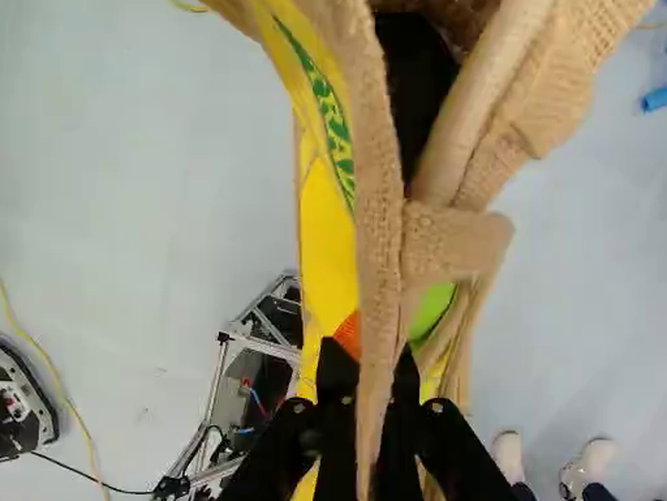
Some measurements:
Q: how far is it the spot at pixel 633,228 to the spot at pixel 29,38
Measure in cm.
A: around 219.9 cm
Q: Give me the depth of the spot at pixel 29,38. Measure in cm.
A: around 115.6 cm
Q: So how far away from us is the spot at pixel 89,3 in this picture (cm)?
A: around 111.3 cm
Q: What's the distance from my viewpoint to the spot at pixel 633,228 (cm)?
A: around 102.2 cm
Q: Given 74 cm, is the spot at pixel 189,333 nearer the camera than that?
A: no
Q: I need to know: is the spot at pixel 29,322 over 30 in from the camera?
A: yes
